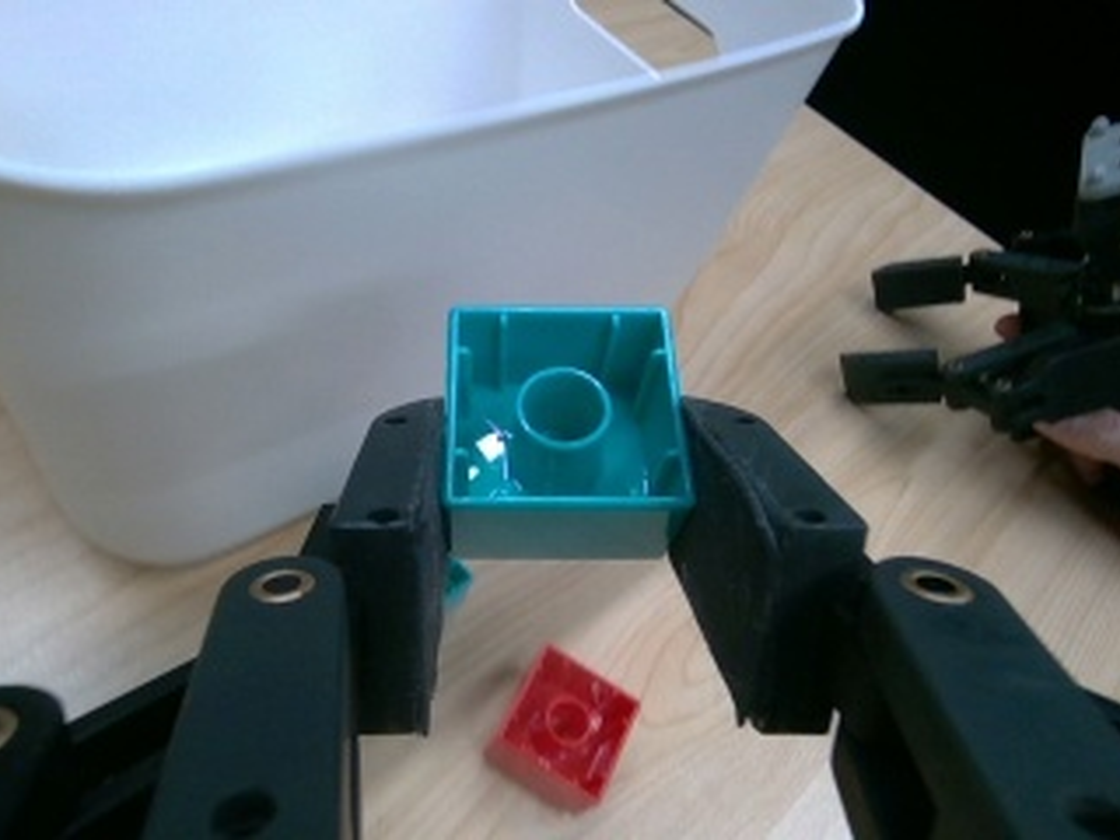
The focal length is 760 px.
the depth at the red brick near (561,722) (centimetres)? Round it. 21
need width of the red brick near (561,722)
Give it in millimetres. 32
